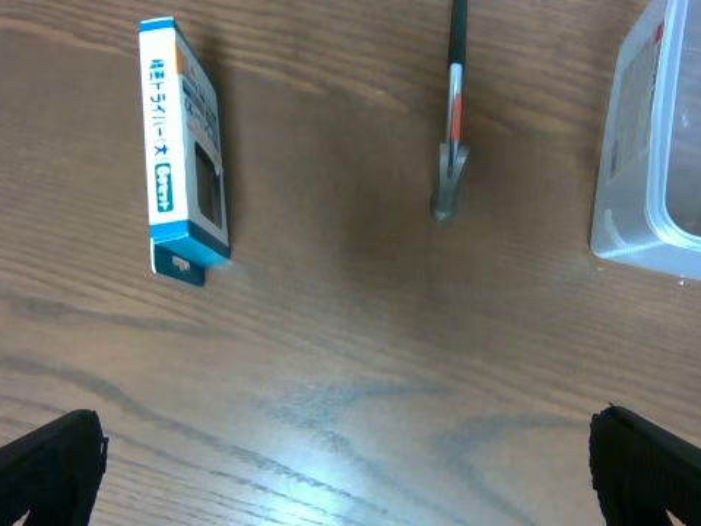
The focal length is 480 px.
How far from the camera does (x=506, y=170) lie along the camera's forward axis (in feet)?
1.070

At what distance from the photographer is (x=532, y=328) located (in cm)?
30.6

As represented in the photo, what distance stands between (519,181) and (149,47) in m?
0.246

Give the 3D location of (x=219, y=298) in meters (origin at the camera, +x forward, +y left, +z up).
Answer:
(0.320, 0.088, -0.024)

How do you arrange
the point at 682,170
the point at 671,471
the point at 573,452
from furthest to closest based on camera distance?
1. the point at 682,170
2. the point at 573,452
3. the point at 671,471

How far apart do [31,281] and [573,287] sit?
1.208ft

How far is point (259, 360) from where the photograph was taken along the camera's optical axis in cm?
31.1

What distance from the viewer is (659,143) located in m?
0.222

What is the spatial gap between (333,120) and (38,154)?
0.709ft

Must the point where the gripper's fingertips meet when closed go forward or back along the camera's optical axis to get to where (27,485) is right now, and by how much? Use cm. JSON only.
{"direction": "back", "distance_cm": 2.1}

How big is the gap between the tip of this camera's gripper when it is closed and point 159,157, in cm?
21.3

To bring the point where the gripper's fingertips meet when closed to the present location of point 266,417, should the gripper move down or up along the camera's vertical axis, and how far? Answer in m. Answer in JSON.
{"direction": "down", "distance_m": 0.065}

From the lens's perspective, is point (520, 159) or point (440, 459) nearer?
point (440, 459)

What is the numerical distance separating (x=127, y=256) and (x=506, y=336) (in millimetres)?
261

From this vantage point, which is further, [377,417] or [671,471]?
[377,417]

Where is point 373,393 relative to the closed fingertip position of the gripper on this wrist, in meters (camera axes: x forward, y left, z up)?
(0.209, -0.014, -0.050)

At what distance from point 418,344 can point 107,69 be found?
30.3cm

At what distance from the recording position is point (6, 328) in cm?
32.3

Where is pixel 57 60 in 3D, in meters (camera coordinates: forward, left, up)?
(0.358, 0.221, 0.153)

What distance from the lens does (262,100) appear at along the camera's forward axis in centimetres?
34.4

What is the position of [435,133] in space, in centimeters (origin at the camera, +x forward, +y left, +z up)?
(33.3, -6.0, 9.1)

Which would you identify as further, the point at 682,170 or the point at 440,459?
the point at 682,170

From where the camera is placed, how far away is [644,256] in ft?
0.888

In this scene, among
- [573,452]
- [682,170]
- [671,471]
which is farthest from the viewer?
[682,170]

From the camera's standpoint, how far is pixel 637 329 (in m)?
0.303

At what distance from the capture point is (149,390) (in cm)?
31.1
